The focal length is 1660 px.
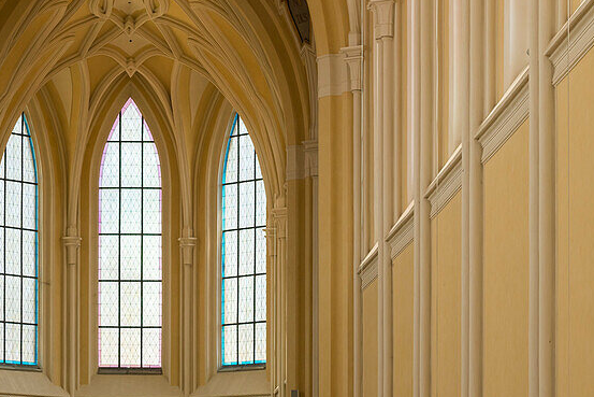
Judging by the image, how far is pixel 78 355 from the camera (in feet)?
112

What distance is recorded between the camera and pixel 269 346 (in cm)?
3229

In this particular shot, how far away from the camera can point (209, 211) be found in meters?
34.6

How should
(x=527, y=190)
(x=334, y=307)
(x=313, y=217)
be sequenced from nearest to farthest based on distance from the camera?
(x=527, y=190)
(x=334, y=307)
(x=313, y=217)

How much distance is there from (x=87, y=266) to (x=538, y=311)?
82.9 ft

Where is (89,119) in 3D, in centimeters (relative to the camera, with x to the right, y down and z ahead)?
(-432, -163, 3457)

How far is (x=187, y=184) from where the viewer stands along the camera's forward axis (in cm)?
3448

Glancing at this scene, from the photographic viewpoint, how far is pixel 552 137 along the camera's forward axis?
9.90 meters

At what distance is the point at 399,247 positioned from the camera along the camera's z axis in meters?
16.8

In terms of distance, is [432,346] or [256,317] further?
[256,317]

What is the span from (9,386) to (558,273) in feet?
78.5

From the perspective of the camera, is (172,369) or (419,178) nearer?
(419,178)

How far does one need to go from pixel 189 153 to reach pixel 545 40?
24831 mm

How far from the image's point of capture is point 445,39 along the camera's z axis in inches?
577

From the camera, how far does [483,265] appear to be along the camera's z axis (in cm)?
1230

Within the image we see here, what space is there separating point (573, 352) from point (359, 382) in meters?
10.0

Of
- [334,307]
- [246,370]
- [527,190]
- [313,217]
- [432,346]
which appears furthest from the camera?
[246,370]

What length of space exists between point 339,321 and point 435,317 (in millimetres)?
5887

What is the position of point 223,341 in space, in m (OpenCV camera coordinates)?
(-1.51, 2.95, 34.45)

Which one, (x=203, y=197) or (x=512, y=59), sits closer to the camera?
(x=512, y=59)

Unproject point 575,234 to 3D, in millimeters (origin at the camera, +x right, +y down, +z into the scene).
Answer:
(1553, 197, 9357)

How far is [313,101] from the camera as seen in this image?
86.7 ft

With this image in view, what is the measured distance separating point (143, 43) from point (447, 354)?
20182 millimetres
